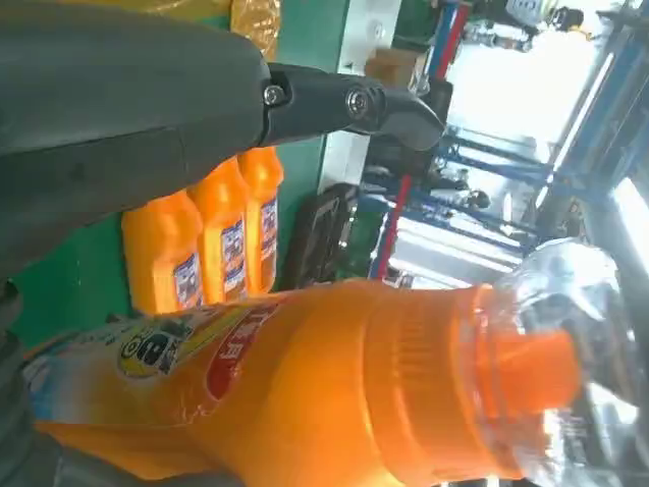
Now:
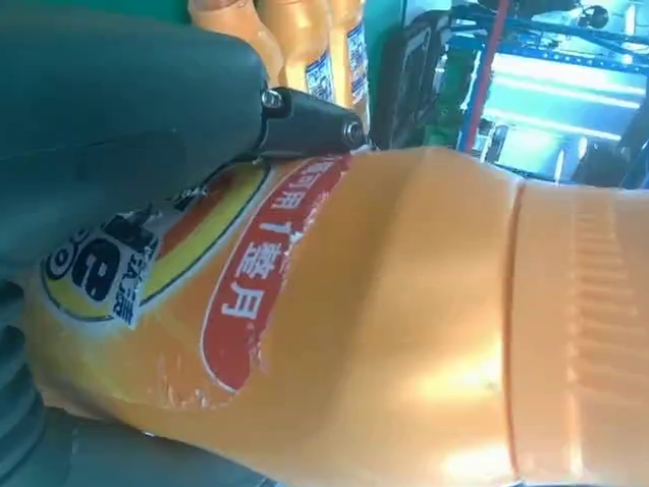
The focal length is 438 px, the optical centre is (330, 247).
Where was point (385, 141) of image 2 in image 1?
[292, 288]
